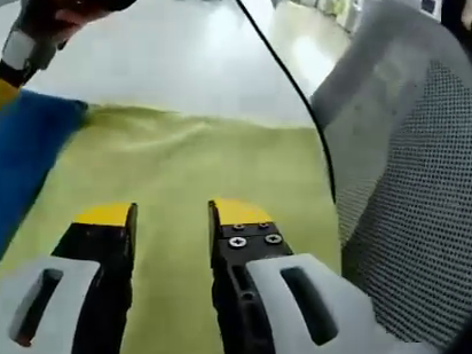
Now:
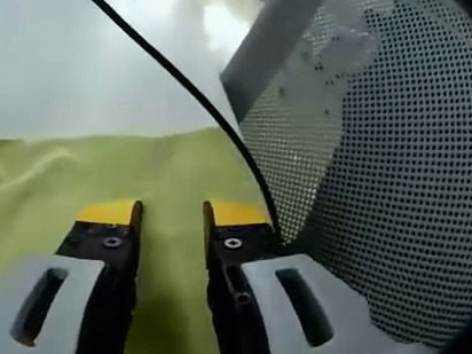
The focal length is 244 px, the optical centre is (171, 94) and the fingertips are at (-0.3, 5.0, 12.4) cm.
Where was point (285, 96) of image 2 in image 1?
[349, 128]
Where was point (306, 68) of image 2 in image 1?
[368, 104]
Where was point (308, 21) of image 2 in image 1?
[375, 69]
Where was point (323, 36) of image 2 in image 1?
[383, 82]
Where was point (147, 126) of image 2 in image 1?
[261, 120]
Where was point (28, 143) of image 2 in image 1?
[176, 116]
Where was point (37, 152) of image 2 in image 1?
[185, 122]
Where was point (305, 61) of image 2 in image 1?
[368, 99]
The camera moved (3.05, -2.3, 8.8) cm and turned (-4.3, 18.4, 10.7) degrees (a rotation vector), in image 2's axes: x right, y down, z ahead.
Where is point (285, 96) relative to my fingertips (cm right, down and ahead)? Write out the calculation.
In image 1: (349, 128)
Lens distortion: too large to triangulate
Depth by eye ≈ 17.8 cm
Right of the camera ≈ 9.0 cm
Down from the camera ≈ 0.2 cm
From the fingertips = (right, down, depth) − fingertips = (9.0, 0.2, 17.8) − (-0.3, 5.0, 12.4) = (9.3, -4.8, 5.4) cm
Between the fingers? no
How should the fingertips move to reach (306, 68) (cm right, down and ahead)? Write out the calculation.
In image 1: (368, 104)
Lens distortion: too large to triangulate
Depth by eye ≈ 16.5 cm
Right of the camera ≈ 10.3 cm
Down from the camera ≈ -2.0 cm
From the fingertips = (right, down, depth) − fingertips = (10.3, -2.0, 16.5) − (-0.3, 5.0, 12.4) = (10.6, -7.0, 4.1) cm
Between the fingers? no
